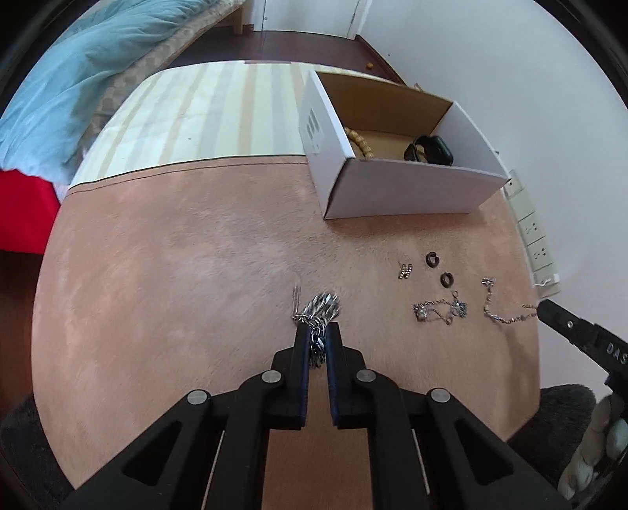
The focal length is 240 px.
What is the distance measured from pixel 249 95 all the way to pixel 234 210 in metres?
0.178

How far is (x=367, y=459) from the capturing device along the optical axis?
0.428ft

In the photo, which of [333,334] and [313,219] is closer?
[333,334]

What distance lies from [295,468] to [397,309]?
14.1cm

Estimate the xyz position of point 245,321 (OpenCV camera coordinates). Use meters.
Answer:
(-0.046, 0.037, 0.152)

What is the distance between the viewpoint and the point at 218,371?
0.137 metres

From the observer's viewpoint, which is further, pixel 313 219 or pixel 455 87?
pixel 455 87

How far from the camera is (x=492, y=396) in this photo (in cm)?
16.3

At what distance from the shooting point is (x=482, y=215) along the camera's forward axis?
0.237 metres

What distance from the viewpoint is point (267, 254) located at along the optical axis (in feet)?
0.562

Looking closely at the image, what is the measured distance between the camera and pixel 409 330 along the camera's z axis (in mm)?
171

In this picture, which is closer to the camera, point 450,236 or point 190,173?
point 190,173

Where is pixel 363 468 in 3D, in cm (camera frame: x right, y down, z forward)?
(3.5, 14.8, 12.7)

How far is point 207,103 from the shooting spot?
0.220 m

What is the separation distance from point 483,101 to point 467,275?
95.1 centimetres

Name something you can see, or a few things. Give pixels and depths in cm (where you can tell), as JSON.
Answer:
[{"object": "tangled thin chain", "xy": [440, 310]}, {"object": "wooden bead bracelet", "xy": [359, 143]}, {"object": "striped sheet", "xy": [204, 113], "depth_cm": 21.3}, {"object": "pink cloth", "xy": [177, 255], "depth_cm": 15.7}, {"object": "chunky silver chain bracelet", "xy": [319, 308]}, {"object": "small pendant", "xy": [405, 270], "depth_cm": 18.8}]

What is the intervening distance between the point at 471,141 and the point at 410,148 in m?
0.076

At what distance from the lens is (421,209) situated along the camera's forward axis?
203mm
